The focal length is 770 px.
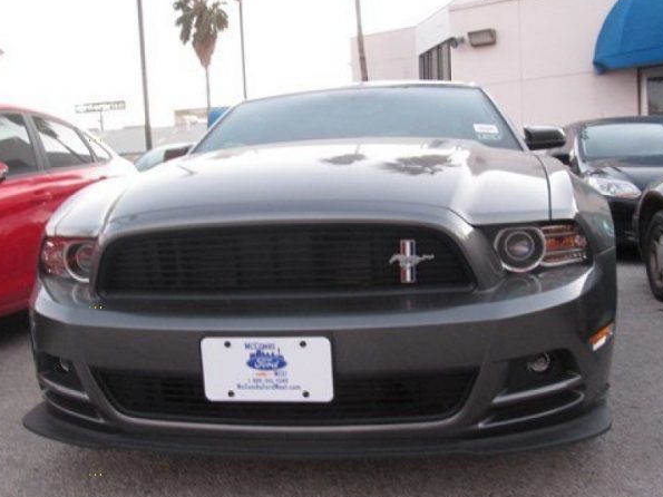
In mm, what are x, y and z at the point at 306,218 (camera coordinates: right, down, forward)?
(-69, -82, 2132)

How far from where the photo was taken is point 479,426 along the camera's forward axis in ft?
6.82

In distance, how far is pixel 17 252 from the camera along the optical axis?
4.14 metres

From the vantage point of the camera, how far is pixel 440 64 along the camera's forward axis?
23563mm

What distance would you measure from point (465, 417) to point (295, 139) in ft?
5.66

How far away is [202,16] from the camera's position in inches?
1460

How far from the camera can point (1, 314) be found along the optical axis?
4130mm

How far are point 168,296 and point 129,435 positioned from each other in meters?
0.42

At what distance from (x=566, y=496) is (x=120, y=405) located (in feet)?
4.50

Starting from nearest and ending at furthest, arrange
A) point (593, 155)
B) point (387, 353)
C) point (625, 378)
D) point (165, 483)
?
point (387, 353)
point (165, 483)
point (625, 378)
point (593, 155)

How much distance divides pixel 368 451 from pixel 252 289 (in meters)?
0.56

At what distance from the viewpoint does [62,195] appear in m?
4.61

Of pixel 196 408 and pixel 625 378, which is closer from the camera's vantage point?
pixel 196 408

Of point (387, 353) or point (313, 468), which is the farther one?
point (313, 468)

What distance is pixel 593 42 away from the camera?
1556cm

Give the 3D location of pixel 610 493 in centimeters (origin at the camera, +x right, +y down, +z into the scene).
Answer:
(85, 75, 236)

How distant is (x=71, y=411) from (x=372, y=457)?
3.12 feet

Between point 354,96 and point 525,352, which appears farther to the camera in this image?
point 354,96

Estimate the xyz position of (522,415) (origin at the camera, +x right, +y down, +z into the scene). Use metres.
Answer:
(0.53, 0.46, 2.12)

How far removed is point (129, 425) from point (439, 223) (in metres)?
1.06

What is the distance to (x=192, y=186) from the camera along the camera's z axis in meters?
2.47

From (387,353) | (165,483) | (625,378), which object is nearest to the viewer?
(387,353)

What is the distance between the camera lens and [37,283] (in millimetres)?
2544
